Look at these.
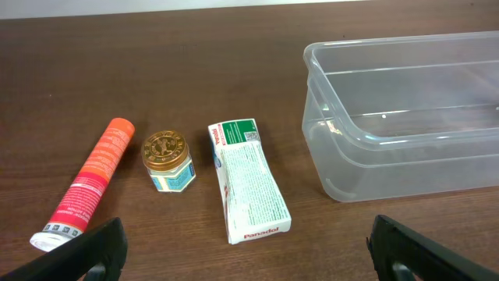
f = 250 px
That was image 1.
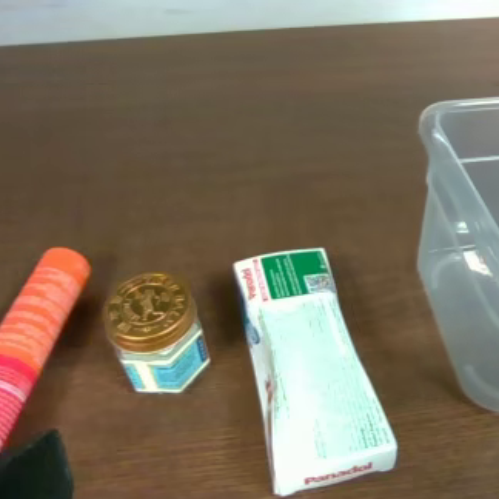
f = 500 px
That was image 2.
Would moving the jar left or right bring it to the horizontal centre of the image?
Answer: Right
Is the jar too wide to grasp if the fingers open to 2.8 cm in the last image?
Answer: Yes
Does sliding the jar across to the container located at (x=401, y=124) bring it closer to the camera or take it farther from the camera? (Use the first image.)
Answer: Farther
